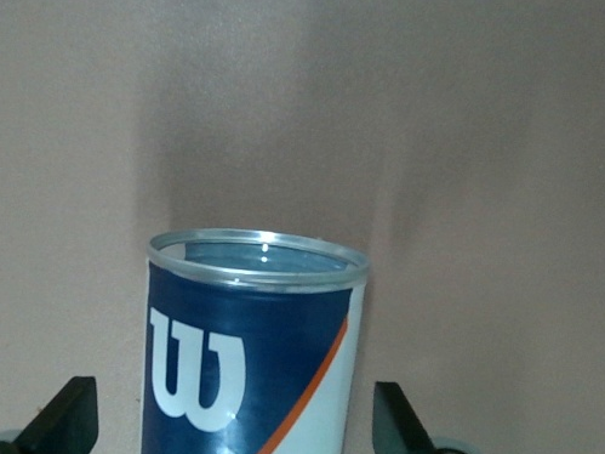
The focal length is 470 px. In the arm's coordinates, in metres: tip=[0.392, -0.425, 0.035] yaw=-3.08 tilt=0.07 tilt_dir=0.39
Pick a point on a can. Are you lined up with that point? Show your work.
Can: at (249, 372)
Where the gripper would land: (236, 408)
Error right in the picture ≈ 0.009 m
Error up in the picture ≈ 0.027 m
Picture right, in the arm's axes = (cos(yaw), sin(yaw)) = (cos(-3.08), sin(-3.08)) = (-0.998, -0.062)
Picture up, in the arm's axes = (-sin(yaw), cos(yaw)) = (0.062, -0.998)
Move = error right × picture right + error up × picture up = 0.009 × (-0.998, -0.062) + 0.027 × (0.062, -0.998) = (-0.007, -0.028) m
Goal = tip + move = (0.392, -0.425) + (-0.007, -0.028) = (0.385, -0.453) m
Length of the move = √((-0.007)² + (-0.028)²) = 0.029 m
Lined up (within 0.02 m)? 0.029 ≥ 0.02, so no
